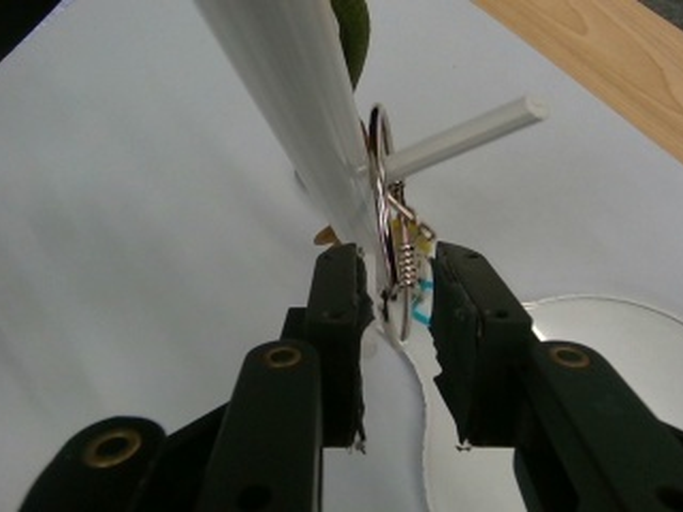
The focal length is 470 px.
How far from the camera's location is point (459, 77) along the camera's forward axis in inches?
11.57

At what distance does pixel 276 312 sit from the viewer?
10.93 inches

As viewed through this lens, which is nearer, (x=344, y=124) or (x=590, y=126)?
(x=344, y=124)

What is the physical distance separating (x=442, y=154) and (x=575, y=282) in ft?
0.548

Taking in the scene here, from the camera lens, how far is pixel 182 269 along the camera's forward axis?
0.297 metres

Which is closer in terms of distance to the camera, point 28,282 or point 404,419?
point 404,419

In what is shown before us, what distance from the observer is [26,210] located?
1.089ft

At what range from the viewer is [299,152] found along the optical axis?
0.108 meters

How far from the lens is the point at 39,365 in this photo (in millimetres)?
299

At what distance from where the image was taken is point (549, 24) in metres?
0.314

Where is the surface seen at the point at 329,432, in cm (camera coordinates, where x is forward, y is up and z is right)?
(7.9, -3.0, -0.2)

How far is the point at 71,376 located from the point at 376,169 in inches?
10.55

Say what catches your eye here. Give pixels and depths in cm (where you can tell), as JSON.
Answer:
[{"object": "clear round base disc", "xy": [658, 357]}, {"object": "small spring", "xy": [406, 265]}, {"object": "upright pole", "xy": [302, 97], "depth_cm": 8.9}, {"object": "side peg", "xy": [472, 133], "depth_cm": 11.6}]

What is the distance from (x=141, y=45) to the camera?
1.147 feet

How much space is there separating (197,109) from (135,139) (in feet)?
0.160

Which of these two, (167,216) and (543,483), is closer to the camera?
(543,483)

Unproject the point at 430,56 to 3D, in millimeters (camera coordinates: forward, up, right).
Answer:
(302, 131, 58)

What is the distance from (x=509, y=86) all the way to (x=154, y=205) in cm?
24.2
